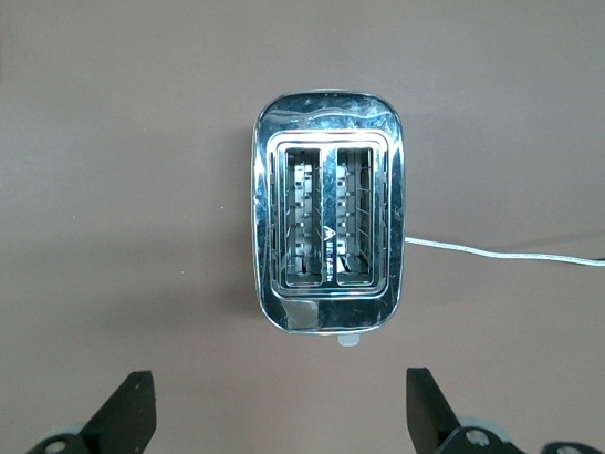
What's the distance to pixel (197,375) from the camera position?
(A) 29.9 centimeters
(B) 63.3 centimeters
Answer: B
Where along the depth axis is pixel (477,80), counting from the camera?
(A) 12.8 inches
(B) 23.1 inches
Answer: B
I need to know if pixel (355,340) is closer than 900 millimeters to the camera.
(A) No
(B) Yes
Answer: B
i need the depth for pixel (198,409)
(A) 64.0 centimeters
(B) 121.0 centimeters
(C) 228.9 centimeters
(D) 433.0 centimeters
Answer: A
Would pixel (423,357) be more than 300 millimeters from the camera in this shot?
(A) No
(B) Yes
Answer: B
